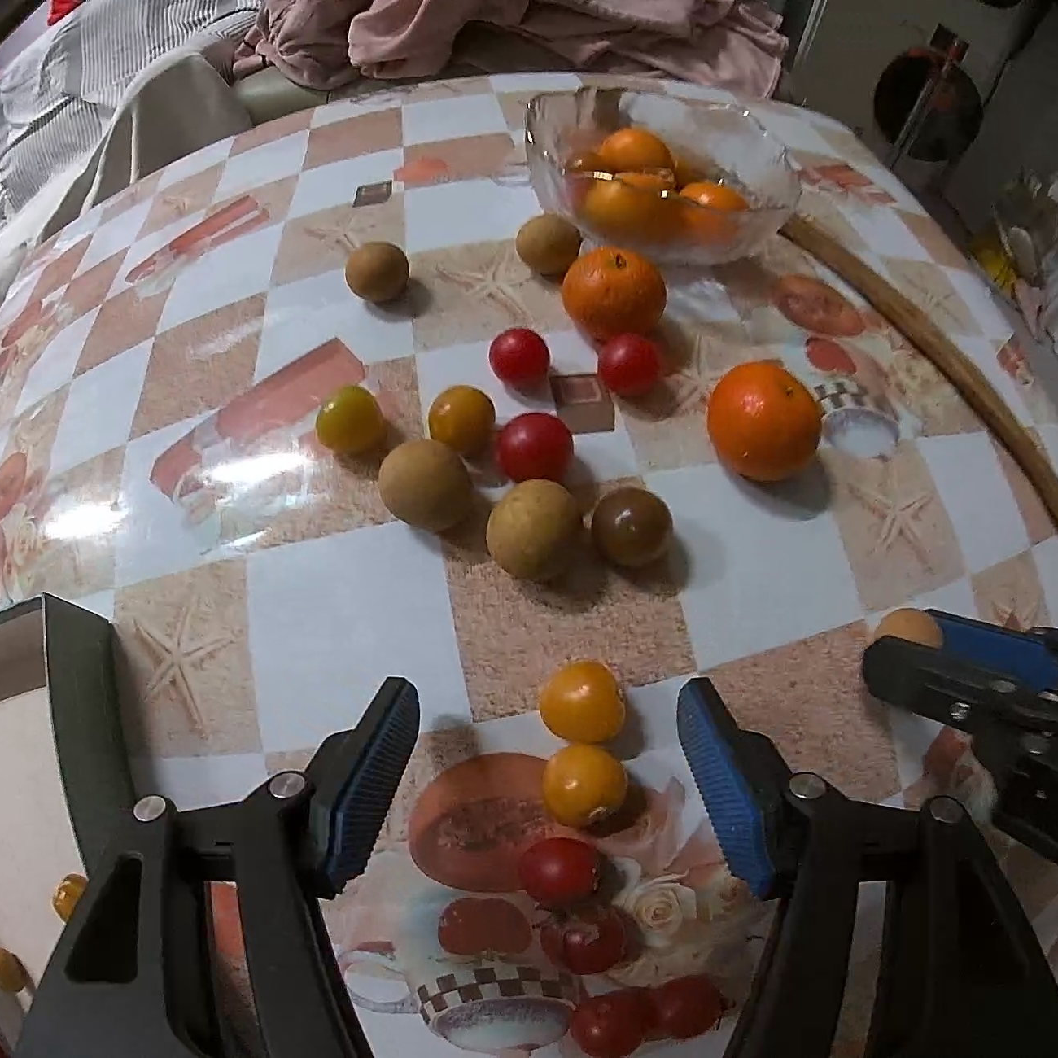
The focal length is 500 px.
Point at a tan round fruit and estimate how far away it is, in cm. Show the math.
Position in the image: (426, 490)
Endpoints: (399, 446), (452, 526)
Apparent span = sqrt((452 - 399)^2 + (526 - 446)^2) = 96 px
Real span: about 2.7 cm
Distance = focal length * real span / apparent span = 500 * 2.7 / 96 = 14.1 cm
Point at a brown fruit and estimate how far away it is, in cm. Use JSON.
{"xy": [377, 273], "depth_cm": 16.0}
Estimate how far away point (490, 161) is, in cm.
21.4
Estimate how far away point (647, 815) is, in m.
0.127
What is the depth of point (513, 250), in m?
0.189
